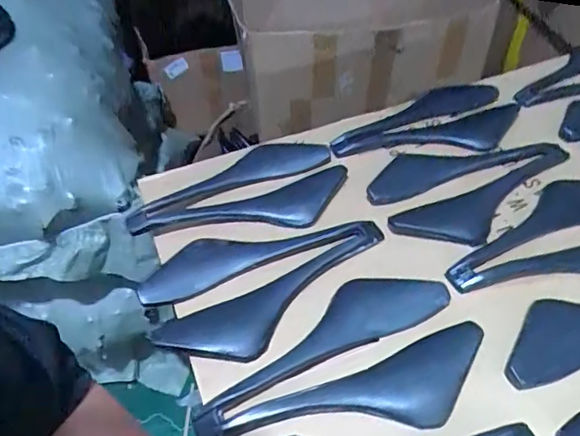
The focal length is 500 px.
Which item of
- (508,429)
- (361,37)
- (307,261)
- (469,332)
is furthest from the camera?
(361,37)

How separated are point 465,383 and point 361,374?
78mm

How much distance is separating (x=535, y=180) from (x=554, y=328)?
6.68 inches

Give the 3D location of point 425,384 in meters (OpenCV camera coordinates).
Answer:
(0.103, 0.127, 0.380)

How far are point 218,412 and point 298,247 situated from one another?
0.162m

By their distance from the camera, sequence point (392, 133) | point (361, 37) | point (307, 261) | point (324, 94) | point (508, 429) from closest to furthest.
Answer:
point (508, 429)
point (307, 261)
point (392, 133)
point (361, 37)
point (324, 94)

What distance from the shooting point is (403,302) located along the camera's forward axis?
0.419 metres

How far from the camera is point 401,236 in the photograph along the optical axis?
462 mm

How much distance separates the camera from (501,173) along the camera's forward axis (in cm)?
50.5

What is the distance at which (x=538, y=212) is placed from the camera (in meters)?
0.472

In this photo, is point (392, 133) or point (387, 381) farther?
point (392, 133)

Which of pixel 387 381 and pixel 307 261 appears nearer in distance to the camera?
pixel 387 381

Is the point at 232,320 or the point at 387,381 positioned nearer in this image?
the point at 387,381

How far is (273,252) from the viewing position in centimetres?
46.5

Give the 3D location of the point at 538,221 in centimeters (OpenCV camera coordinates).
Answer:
(23.2, 0.3, 46.5)

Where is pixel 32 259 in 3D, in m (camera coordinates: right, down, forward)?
(-0.464, 0.074, 0.897)

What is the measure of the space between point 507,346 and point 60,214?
739 millimetres

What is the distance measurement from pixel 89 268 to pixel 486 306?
763 mm

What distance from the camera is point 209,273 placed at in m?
0.457

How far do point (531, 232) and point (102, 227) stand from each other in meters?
0.713

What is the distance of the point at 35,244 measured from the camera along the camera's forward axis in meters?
0.881

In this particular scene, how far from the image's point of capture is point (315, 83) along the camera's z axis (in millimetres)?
1003

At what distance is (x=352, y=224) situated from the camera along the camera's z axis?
472mm
